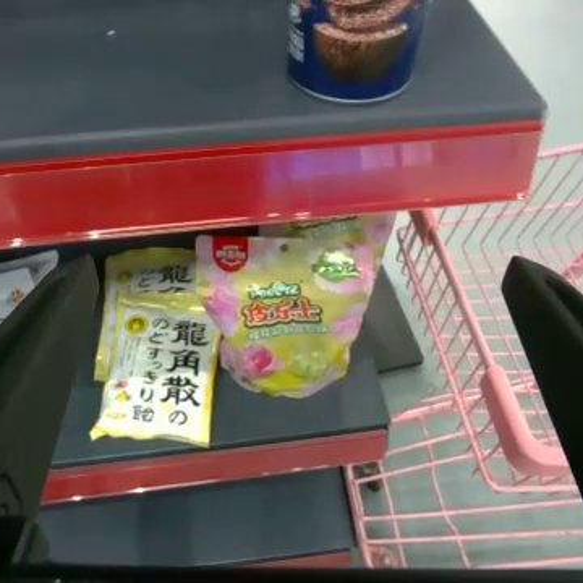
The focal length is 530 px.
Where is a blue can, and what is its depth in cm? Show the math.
Position in the image: (357, 39)
Edges: (289, 51), (417, 51)
Size in the image = 417 - 289 = 128 px
True size ≈ 6.0 cm
Distance = focal length × true size / size in the image = 530 × 6.0 / 128 = 24.8 cm
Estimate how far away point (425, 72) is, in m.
0.272
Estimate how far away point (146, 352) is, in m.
0.622
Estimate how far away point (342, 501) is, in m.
0.921
